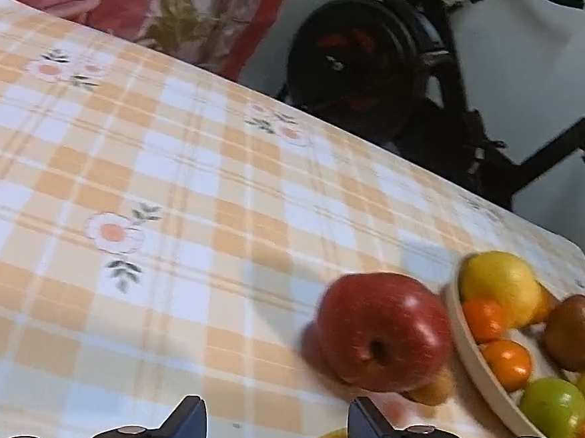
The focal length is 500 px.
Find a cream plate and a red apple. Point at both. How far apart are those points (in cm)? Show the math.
Cream plate: at (503, 403), depth ≈ 26.7 cm
Red apple: at (384, 337), depth ≈ 22.4 cm
Offset across the image ≈ 9.6 cm
Depth offset = 26.7 − 22.4 = 4.3 cm
Distance = √(offset across the image² + depth offset²) = √(9.6² + 4.3²) = 10.5 cm
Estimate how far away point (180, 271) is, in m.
0.251
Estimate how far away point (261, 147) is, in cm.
38.1
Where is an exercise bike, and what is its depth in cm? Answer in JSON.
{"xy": [361, 60], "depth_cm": 130.3}
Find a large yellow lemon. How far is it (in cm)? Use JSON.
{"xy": [499, 277], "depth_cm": 32.1}
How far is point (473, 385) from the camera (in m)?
0.304
